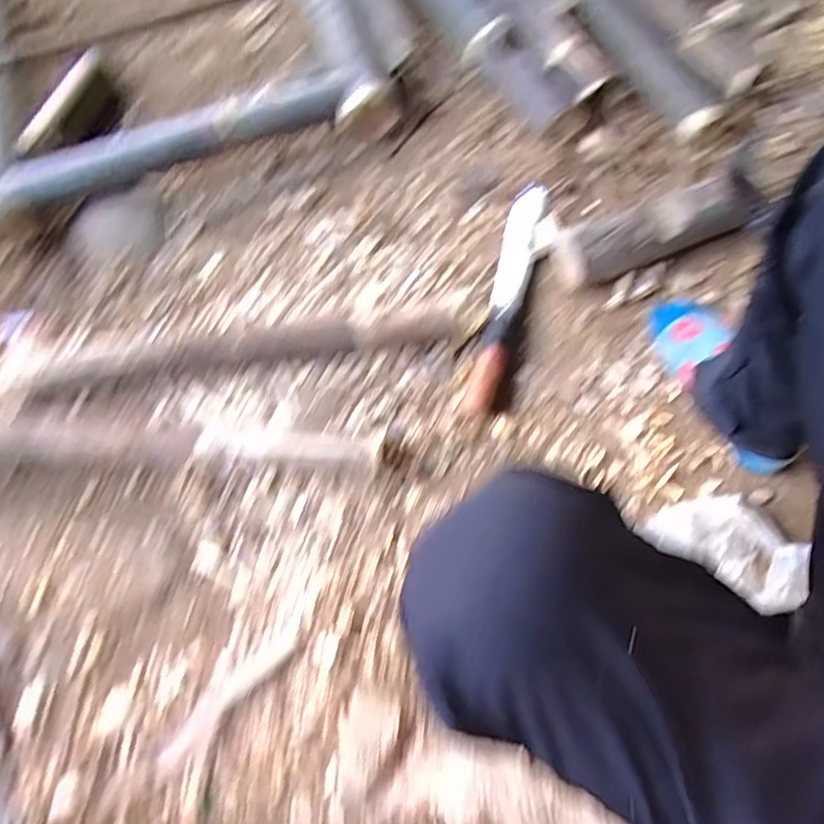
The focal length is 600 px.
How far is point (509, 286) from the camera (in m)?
0.760
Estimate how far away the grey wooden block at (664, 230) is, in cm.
78.3
